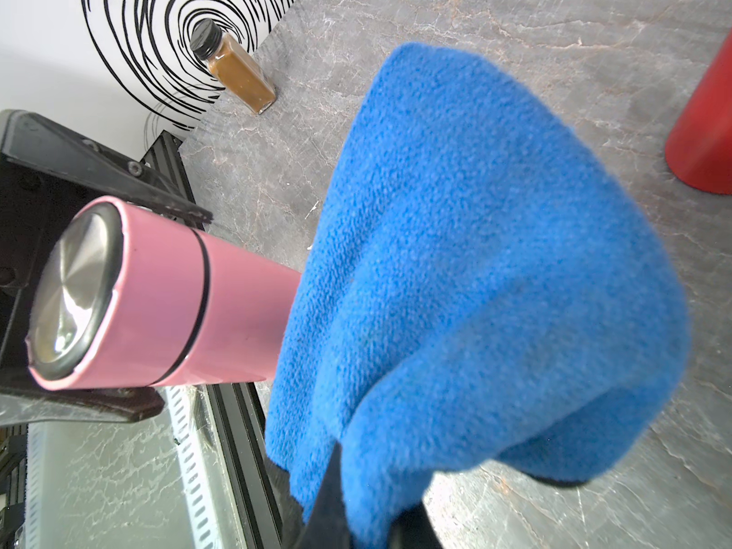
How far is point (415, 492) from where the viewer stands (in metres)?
0.062

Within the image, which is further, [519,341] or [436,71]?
[436,71]

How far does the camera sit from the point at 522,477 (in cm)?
21.3

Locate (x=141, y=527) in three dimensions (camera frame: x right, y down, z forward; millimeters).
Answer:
(-272, 285, 372)

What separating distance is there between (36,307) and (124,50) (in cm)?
57.1

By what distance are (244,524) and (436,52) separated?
39.2 centimetres

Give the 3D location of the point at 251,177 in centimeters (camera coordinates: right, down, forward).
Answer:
(-16.1, -12.8, 43.4)

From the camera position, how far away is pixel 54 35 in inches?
17.29

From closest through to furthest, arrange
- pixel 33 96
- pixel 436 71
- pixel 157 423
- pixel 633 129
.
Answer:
1. pixel 436 71
2. pixel 633 129
3. pixel 157 423
4. pixel 33 96

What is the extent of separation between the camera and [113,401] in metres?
0.127

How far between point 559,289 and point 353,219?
0.055 meters

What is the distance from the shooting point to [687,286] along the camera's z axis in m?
0.196

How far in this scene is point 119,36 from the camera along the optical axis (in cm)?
47.2

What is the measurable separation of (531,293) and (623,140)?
9.67 inches

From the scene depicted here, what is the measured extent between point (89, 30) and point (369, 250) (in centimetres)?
63.8

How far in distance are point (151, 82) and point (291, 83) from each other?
285mm

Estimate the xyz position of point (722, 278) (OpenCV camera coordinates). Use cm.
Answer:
(22.1, 0.2, 18.9)

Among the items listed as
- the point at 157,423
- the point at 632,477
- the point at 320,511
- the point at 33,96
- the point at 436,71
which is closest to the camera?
the point at 320,511

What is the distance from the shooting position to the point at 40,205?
13.5 cm

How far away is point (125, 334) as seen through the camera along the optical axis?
9.4cm

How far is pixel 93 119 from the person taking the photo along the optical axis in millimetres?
528

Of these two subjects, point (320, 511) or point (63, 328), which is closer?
point (320, 511)

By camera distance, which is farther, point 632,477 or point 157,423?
point 157,423
